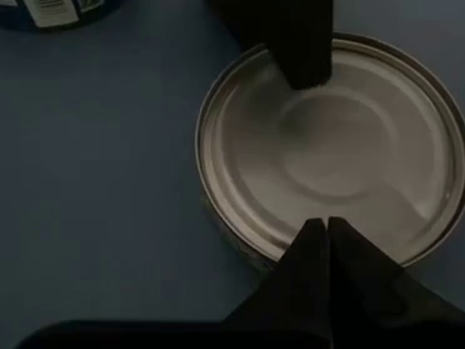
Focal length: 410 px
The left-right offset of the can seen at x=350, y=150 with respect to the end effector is 1.1 centimeters right.
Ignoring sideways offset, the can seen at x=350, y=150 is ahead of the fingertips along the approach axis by 2.9 centimeters.
